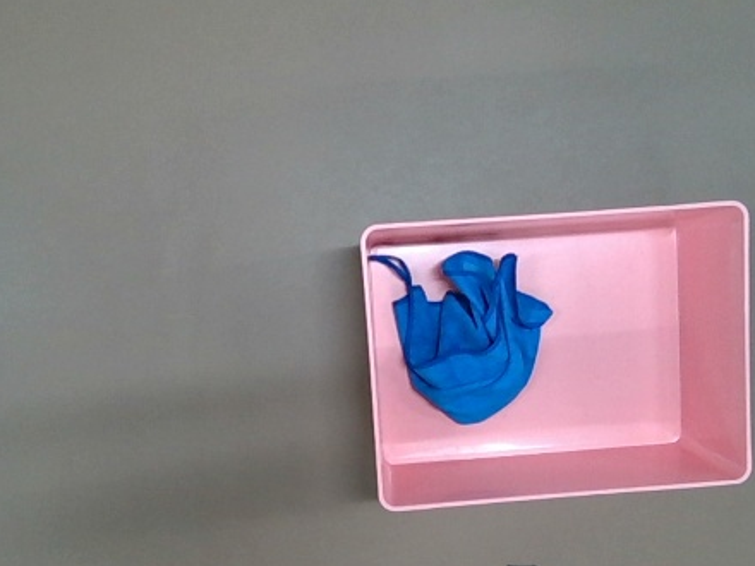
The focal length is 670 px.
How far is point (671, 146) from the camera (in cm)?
63.2
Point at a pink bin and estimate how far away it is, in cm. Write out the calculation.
Position in the image: (634, 403)
Opposite edges: (371, 368), (748, 341)
Apparent span = sqrt((748 - 371)^2 + (368 - 341)^2) = 378 px
Real span ≈ 33.8 cm
Distance = focal length * real span / apparent span = 670 * 33.8 / 378 = 59.9 cm
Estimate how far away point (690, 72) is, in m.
0.625
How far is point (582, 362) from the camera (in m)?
0.656
